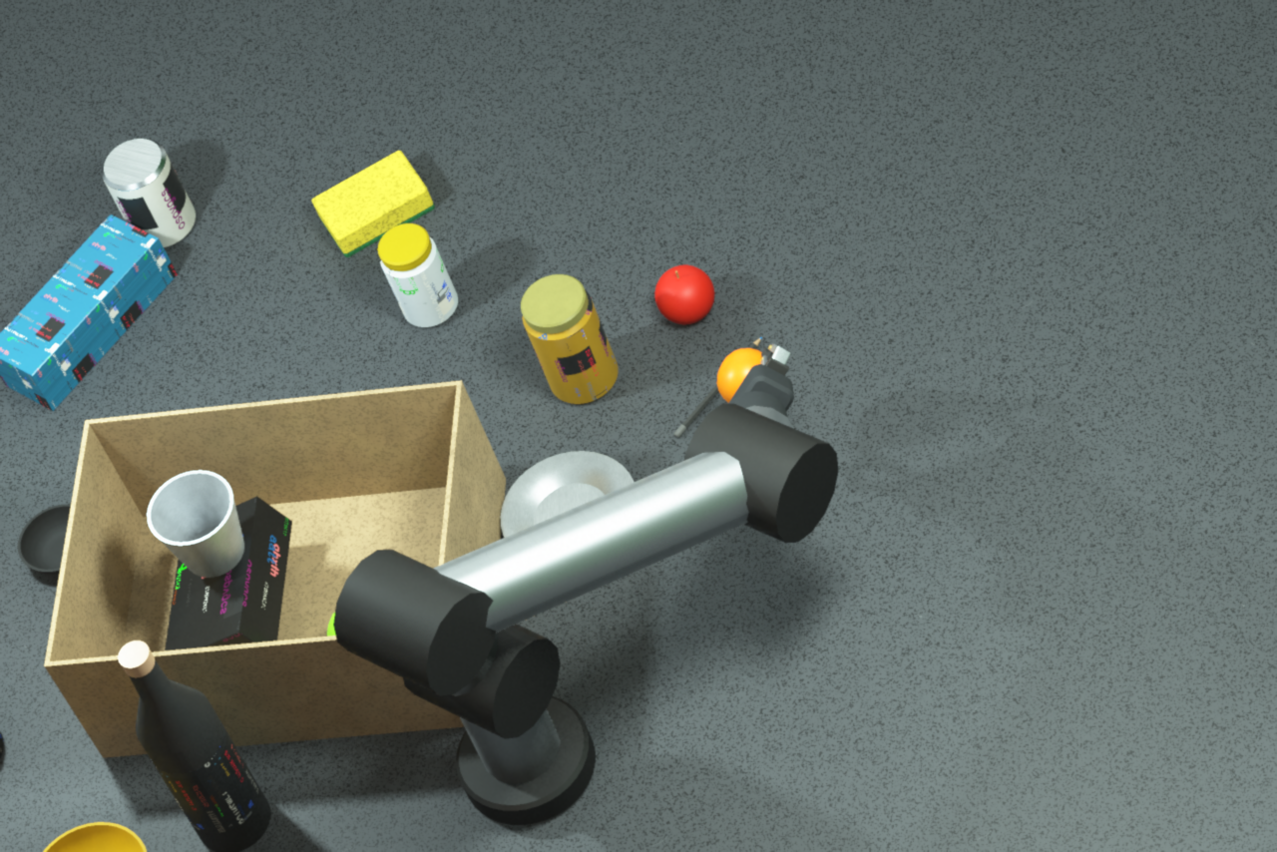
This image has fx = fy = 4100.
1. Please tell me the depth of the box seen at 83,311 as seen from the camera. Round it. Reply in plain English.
It's roughly 15ft from the lens.
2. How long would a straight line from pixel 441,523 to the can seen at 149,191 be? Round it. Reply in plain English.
Roughly 2ft in a straight line.
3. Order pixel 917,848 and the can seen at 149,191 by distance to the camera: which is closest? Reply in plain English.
Pixel 917,848 is nearer the lens.
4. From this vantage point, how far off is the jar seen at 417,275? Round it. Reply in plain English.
The jar seen at 417,275 sits about 14ft away.
